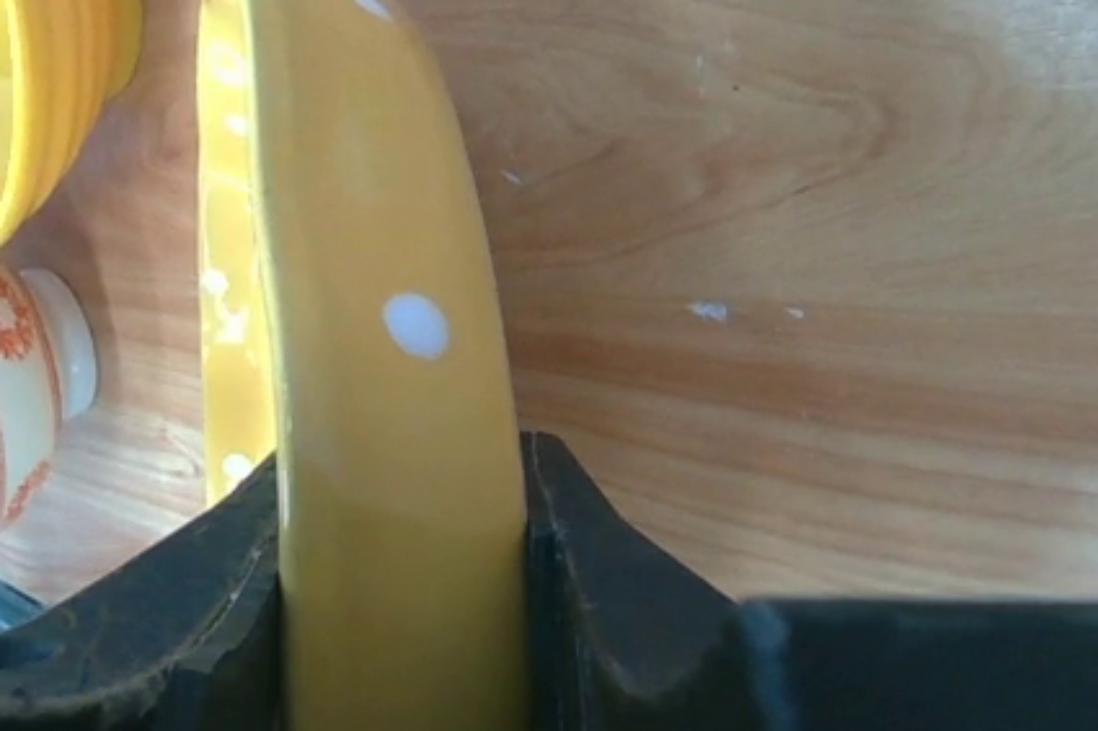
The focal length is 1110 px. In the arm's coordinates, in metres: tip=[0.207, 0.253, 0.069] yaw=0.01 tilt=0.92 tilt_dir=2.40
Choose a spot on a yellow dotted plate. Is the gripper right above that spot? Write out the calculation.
Yellow dotted plate: at (362, 213)
Going straight down, the gripper lands at: (678, 339)
Gap right in the picture ≈ 0.019 m (as if seen from straight overhead; perspective puts the point's pixel left of the landing spot)
Gap up in the picture ≈ 0.039 m
Picture right, in the arm's axes = (cos(yaw), sin(yaw)) = (cos(0.01), sin(0.01)) = (1.000, 0.010)
Picture up, in the arm's axes = (-sin(yaw), cos(yaw)) = (-0.010, 1.000)
Move = gap right · picture right + gap up · picture up = 0.019 · (1.000, 0.010) + 0.039 · (-0.010, 1.000) = (0.019, 0.039) m
Goal = tip + move = (0.207, 0.253) + (0.019, 0.039) = (0.226, 0.292) m
Distance to move = √(0.019² + 0.039²) = 0.043 m
Lined up (within 0.02 m)? 0.043 ≥ 0.02, so no
